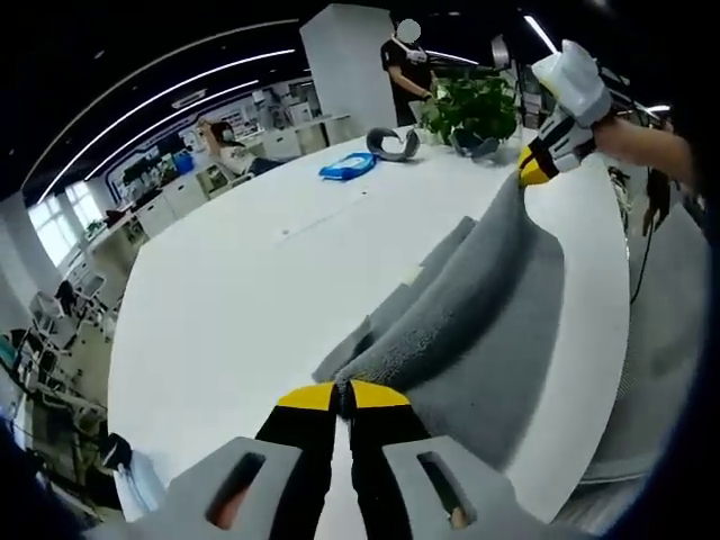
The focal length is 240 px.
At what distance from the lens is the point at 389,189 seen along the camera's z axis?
525 mm

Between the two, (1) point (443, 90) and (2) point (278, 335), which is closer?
(2) point (278, 335)

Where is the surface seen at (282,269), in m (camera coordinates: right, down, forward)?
(-0.109, -0.006, 0.374)

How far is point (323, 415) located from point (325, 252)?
1.057 feet

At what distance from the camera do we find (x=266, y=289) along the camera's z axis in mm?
346

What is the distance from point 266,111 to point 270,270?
11.204ft

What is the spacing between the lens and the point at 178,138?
3.81 meters

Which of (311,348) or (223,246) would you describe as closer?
(311,348)

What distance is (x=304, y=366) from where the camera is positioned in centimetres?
24.0

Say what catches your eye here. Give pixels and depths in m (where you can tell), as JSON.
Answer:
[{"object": "table", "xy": [248, 293], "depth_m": 0.349}, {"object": "towel", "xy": [473, 304]}]

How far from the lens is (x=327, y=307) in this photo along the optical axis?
29.6cm

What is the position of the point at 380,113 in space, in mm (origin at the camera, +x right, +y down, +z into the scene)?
(382, -2045, 2535)

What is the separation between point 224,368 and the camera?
0.822 feet

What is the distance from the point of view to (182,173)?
239.2 cm

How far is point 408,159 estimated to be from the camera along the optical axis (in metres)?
0.68

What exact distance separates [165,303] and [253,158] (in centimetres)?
194.3

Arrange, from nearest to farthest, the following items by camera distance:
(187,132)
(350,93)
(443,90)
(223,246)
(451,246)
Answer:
(451,246) < (223,246) < (443,90) < (350,93) < (187,132)

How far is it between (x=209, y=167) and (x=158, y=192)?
0.66 meters
